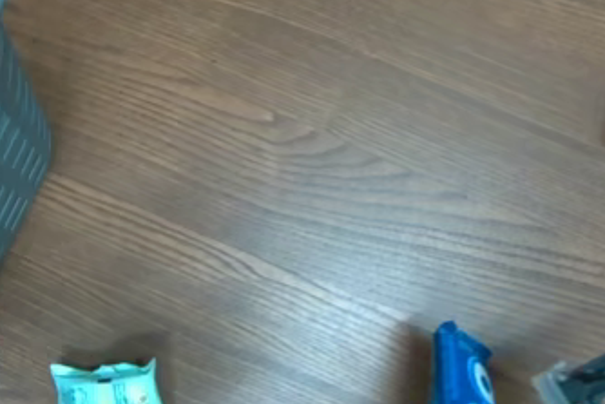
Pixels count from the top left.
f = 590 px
**From the wrist cam's point of view, where is the packet relative to the gripper's aim, horizontally and vertically? (Unit: centimetres) No need to be exact.**
12 to the right, 25 down

**The packet — depth? (Unit: centimetres) No need to be exact.**
39

